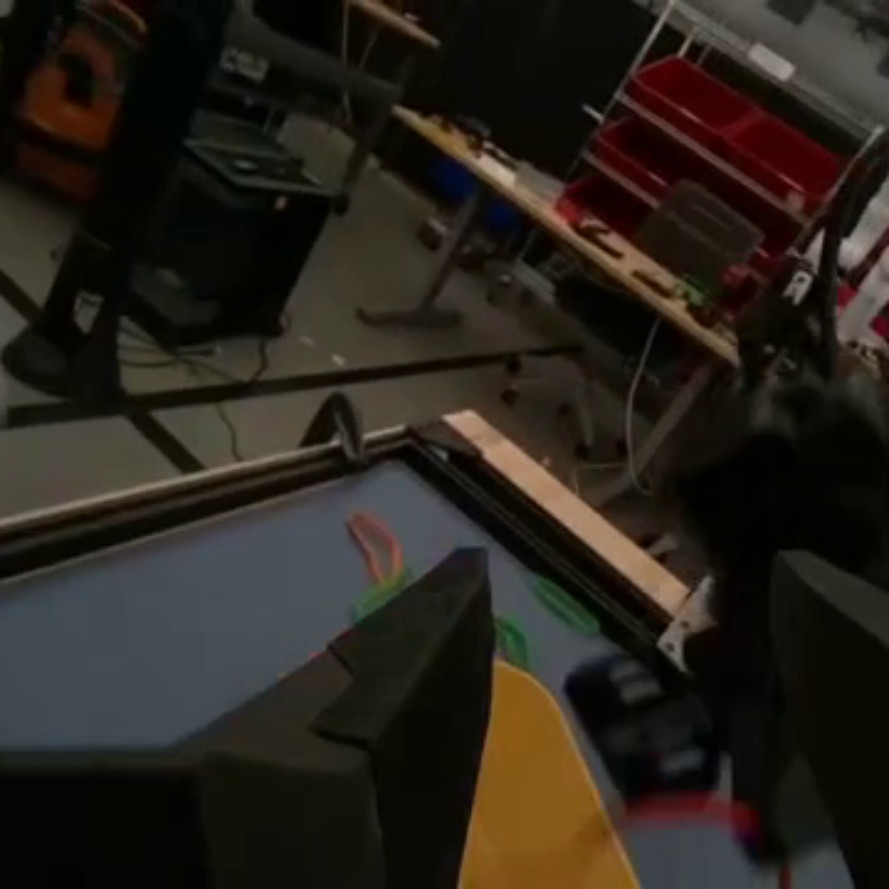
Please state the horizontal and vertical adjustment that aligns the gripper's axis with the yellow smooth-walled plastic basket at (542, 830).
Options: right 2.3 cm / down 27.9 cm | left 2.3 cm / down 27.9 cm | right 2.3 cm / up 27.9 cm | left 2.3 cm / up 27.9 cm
left 2.3 cm / down 27.9 cm
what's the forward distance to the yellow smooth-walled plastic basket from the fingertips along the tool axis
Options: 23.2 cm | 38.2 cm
23.2 cm
